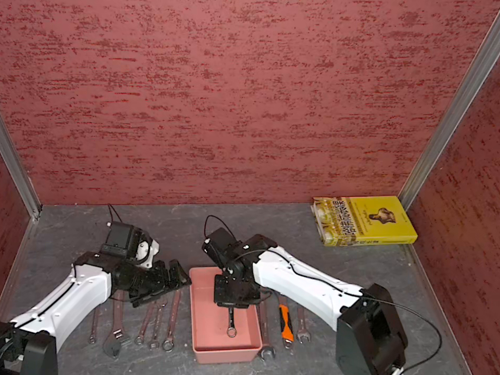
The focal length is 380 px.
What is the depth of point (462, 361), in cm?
97.3
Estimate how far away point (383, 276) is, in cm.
107.0
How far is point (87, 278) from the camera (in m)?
0.605
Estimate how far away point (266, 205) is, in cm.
124.7
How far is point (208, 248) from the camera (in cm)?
77.6
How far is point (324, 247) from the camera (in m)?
1.135
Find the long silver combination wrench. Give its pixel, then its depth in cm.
(267, 348), 92.8 cm
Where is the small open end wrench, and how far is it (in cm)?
(154, 343), 93.5 cm
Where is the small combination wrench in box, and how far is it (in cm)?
(93, 339), 94.3 cm
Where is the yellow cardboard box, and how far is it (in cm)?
(380, 219), 116.7 cm
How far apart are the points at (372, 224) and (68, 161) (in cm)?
92.6
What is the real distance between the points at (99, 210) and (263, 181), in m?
0.532
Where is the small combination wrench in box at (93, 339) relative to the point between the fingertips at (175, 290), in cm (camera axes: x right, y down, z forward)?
-20.7, 12.8, 5.2
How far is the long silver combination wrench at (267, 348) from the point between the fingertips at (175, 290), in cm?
26.7
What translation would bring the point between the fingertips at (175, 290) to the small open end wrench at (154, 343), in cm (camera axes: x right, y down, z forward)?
-5.5, 13.5, 4.3
